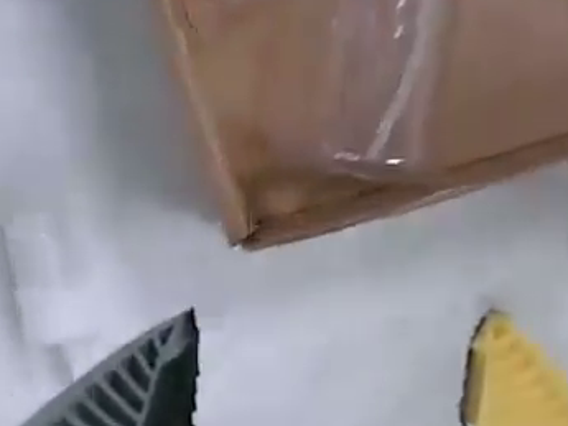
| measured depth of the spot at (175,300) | 0.206 m |
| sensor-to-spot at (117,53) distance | 0.205 m |
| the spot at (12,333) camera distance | 0.207 m |
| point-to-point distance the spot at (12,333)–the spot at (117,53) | 0.084 m |
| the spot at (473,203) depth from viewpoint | 0.208 m |
